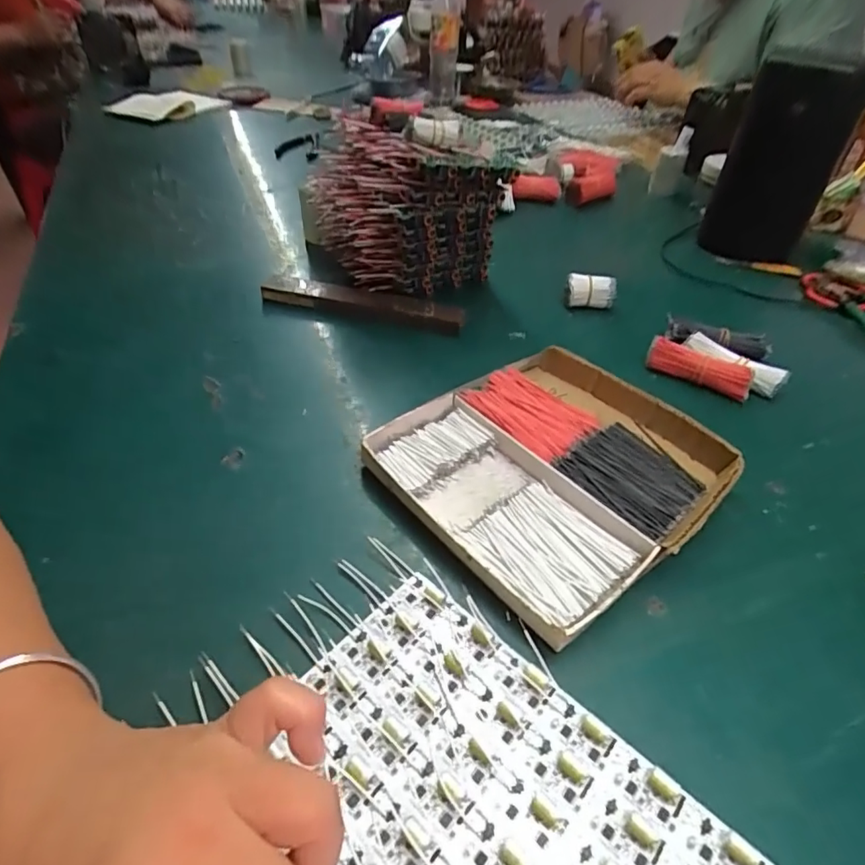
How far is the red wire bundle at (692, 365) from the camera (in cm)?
47.8
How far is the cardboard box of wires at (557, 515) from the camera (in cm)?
37.8
